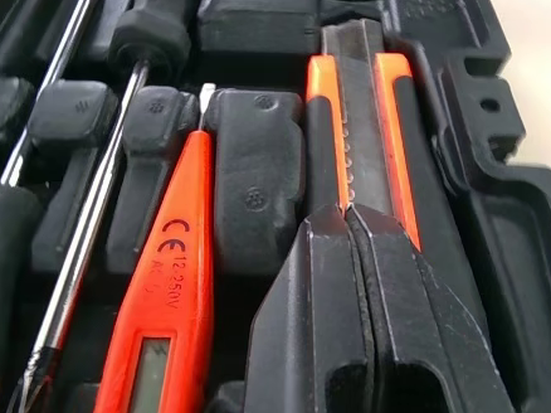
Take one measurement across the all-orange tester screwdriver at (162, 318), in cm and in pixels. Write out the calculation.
True size ≈ 1.8 cm
Opposite edges: (120, 308), (213, 330)
Size in pixels = √((213 − 120)² + (330 − 308)²) = 96 px
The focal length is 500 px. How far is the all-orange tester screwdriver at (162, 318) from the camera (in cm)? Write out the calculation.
Distance = focal length × true size / size in pixels = 500 × 1.8 / 96 = 9.4 cm
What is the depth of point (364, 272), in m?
0.07
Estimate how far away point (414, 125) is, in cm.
12.6
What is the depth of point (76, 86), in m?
0.13
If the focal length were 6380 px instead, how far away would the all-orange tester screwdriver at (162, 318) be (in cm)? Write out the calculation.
Distance = focal length × true size / size in pixels = 6380 × 1.8 / 96 = 119.6 cm
